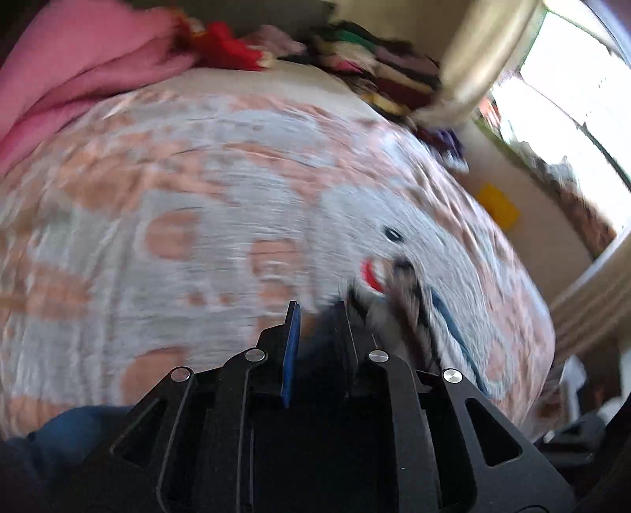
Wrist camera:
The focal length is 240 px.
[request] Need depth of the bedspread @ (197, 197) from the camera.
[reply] Close to 8.2 inches.
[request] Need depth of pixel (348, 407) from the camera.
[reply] Close to 2.6 inches.
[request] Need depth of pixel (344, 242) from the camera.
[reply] Close to 9.5 inches.
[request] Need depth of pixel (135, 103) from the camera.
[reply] Close to 11.4 inches.
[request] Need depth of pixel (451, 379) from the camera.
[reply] Close to 2.4 inches.
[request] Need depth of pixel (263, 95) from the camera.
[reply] Close to 16.6 inches.
